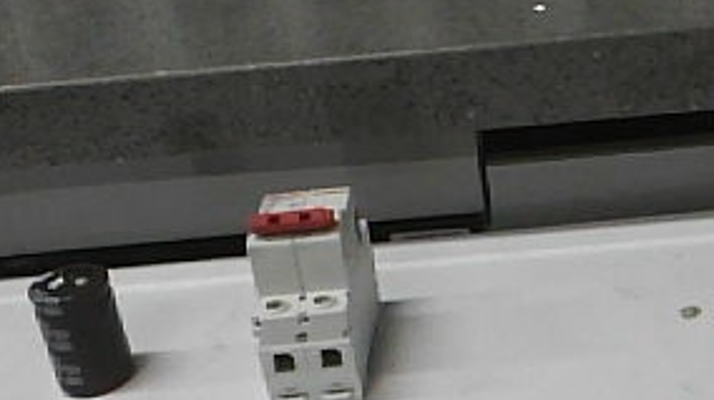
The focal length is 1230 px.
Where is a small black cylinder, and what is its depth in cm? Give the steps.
Position in the image: (76, 315)
Edges: (62, 267), (104, 394)
Size in the image = sqrt((104 - 62)**2 + (394 - 267)**2) = 134 px
Physical size ~ 5.2 cm
Distance = focal length * physical size / size in the image = 1230 * 5.2 / 134 = 47.7 cm
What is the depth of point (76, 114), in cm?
54.6
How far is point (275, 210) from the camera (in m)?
0.468
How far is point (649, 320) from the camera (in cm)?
50.3
